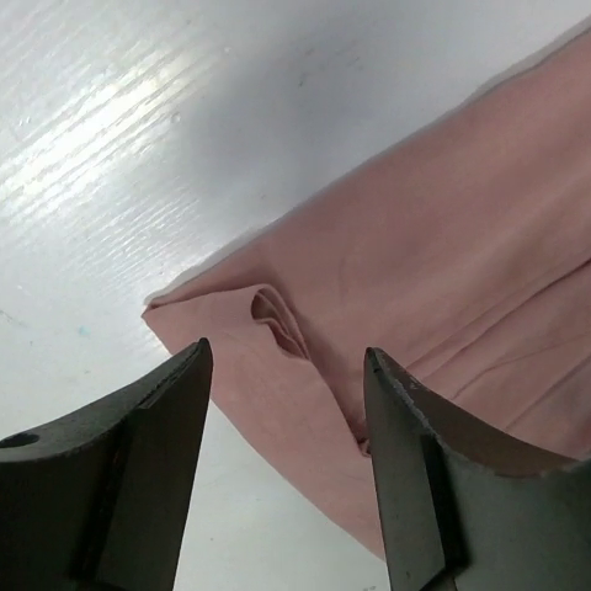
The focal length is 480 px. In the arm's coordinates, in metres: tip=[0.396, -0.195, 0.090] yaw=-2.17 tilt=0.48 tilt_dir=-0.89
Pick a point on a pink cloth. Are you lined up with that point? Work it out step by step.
Pink cloth: pixel (514, 251)
Where the gripper would land: (269, 268)
Gap right in the picture ≈ 0.115 m
Gap up in the picture ≈ 0.005 m
Picture right, in the arm's axes = (cos(yaw), sin(yaw)) = (cos(-2.17), sin(-2.17)) = (-0.564, -0.826)
Picture up, in the arm's axes = (-sin(yaw), cos(yaw)) = (0.826, -0.564)
Move = gap right × picture right + gap up × picture up = 0.115 × (-0.564, -0.826) + 0.005 × (0.826, -0.564) = (-0.061, -0.098) m
Goal = tip + move = (0.396, -0.195) + (-0.061, -0.098) = (0.335, -0.293) m
Distance to move = √((-0.061)² + (-0.098)²) = 0.115 m
Lined up (within 0.02 m)? 0.115 ≥ 0.02, so no
